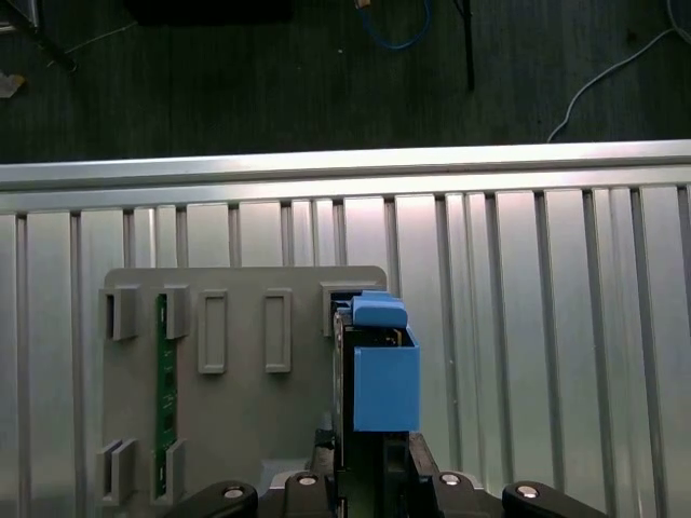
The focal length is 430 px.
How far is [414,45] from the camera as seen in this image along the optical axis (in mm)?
1190

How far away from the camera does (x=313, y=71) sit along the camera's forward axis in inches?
45.83

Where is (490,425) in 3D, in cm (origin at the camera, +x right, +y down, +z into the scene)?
(11.1, 12.4, 32.6)

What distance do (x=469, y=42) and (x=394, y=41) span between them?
20.3cm

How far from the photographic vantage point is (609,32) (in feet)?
4.146

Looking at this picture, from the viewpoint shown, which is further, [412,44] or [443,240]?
[412,44]

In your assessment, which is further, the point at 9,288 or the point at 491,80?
the point at 491,80

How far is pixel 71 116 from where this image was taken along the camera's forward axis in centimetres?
113.5

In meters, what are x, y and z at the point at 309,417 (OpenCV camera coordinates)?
(-0.027, 0.112, 0.311)

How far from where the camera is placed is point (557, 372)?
330 mm

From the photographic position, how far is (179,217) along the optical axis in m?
0.324

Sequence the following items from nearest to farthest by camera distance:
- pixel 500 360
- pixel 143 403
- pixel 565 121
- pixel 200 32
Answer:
pixel 143 403, pixel 500 360, pixel 200 32, pixel 565 121

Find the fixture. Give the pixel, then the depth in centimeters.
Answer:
(243,421), 30.9 centimeters

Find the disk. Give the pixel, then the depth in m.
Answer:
(383,379), 0.125 m

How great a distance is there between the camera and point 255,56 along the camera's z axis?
1156 millimetres

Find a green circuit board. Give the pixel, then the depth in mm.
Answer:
(166, 379), 293 mm

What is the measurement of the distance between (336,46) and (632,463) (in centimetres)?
115.9

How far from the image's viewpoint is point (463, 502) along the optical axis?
0.321 ft

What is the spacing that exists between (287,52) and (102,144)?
21.98 inches

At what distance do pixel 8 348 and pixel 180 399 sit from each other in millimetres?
134
